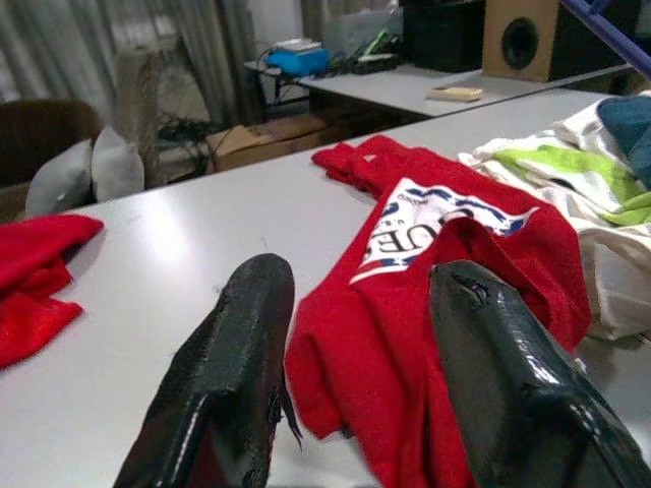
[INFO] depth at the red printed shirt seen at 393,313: 0.262 meters
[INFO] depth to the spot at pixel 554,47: 0.899 meters
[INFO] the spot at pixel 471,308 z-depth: 0.076 meters
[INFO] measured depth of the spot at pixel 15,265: 0.390 meters
